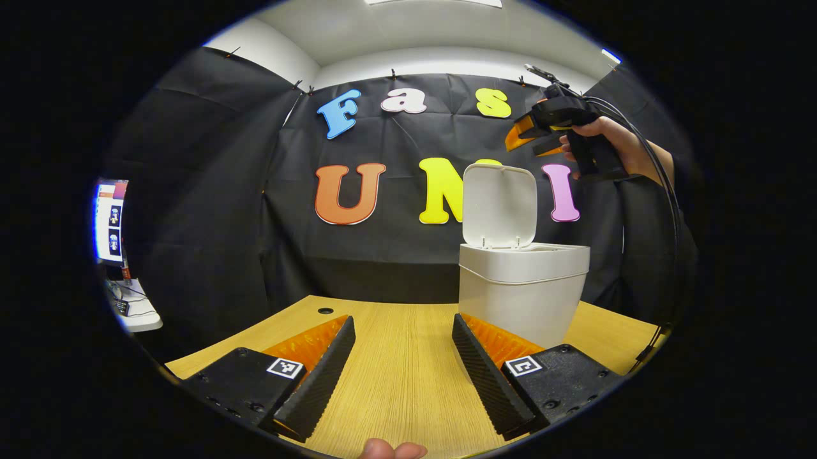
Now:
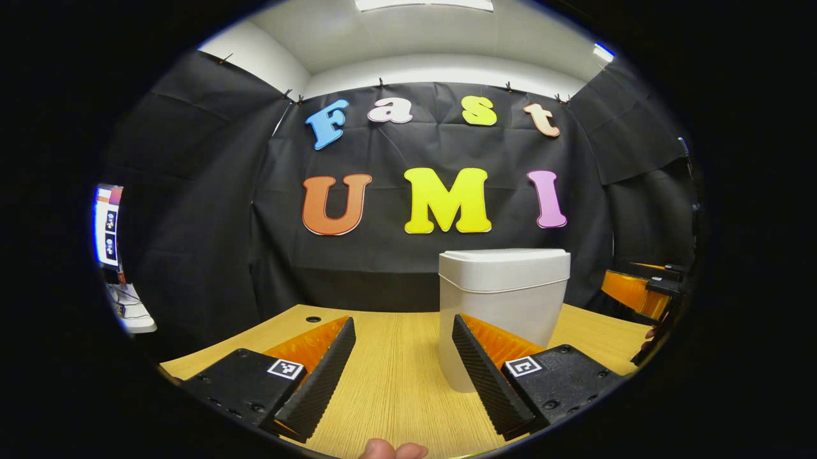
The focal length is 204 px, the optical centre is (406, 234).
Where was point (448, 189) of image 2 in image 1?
[463, 179]
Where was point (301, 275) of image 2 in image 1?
[313, 265]
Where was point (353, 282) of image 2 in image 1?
[366, 273]
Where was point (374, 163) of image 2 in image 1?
[389, 152]
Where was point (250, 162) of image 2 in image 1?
[261, 152]
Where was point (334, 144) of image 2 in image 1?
[346, 133]
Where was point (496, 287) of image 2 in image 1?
[522, 279]
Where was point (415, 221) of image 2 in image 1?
[430, 211]
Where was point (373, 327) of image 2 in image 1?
[386, 319]
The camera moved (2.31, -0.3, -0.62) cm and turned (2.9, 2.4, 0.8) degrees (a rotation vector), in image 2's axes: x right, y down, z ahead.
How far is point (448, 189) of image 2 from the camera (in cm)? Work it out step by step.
Match in image 1: (463, 179)
Lens distortion: too large to triangulate
Depth: about 77.4 cm
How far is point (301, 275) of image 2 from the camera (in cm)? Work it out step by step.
Match in image 1: (313, 265)
Lens distortion: too large to triangulate
Depth: about 73.6 cm
